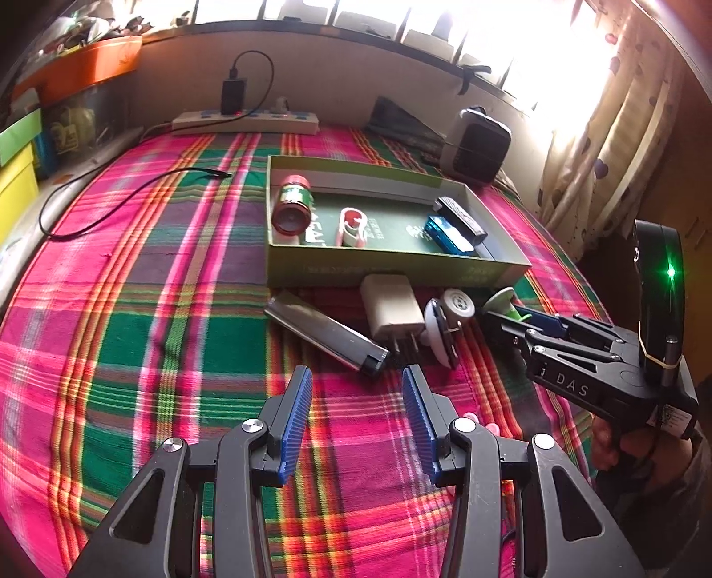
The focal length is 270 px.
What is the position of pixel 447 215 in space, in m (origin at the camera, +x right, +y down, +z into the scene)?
(0.102, -0.096, 0.283)

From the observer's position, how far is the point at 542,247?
36.1 cm

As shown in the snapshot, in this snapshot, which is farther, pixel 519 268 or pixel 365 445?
pixel 519 268

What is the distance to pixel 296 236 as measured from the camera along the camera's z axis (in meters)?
0.211

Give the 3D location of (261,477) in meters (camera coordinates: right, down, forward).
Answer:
(-0.027, 0.050, 0.064)

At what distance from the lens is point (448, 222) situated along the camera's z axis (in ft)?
0.865

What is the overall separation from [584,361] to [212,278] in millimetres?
236

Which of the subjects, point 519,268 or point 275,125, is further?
point 275,125

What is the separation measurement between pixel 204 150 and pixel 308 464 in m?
0.384

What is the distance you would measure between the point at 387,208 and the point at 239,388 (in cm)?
22.9

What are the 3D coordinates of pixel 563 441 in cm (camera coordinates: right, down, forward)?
(16.7, 11.1, 15.1)

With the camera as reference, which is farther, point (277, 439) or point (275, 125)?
point (275, 125)

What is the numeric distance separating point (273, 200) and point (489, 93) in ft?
1.965

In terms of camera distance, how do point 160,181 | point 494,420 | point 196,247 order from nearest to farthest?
point 494,420
point 196,247
point 160,181

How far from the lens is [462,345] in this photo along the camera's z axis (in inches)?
7.41

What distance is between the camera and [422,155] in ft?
1.535

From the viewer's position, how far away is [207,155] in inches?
11.14

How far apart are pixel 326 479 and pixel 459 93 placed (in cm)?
68.6

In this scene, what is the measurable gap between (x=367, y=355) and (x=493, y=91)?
27.01 inches

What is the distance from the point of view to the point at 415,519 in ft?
0.346

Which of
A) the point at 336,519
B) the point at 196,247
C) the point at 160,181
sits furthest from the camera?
the point at 160,181

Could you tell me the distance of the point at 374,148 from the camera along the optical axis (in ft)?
1.394

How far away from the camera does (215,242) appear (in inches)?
7.48
